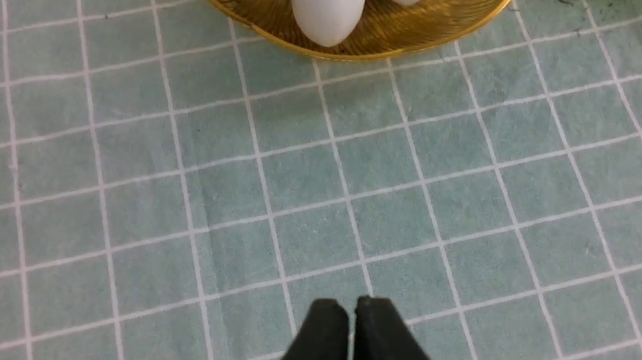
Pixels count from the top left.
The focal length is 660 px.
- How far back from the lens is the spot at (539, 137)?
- 417 millimeters
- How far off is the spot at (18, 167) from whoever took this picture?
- 407 millimeters
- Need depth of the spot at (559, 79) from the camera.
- 431 millimeters
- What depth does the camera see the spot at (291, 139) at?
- 415 millimeters
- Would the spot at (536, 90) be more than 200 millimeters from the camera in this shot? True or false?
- true
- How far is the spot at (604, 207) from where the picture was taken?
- 402 millimeters
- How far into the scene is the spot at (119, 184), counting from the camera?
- 403 millimeters
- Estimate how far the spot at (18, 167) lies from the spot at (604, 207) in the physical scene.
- 356 millimeters
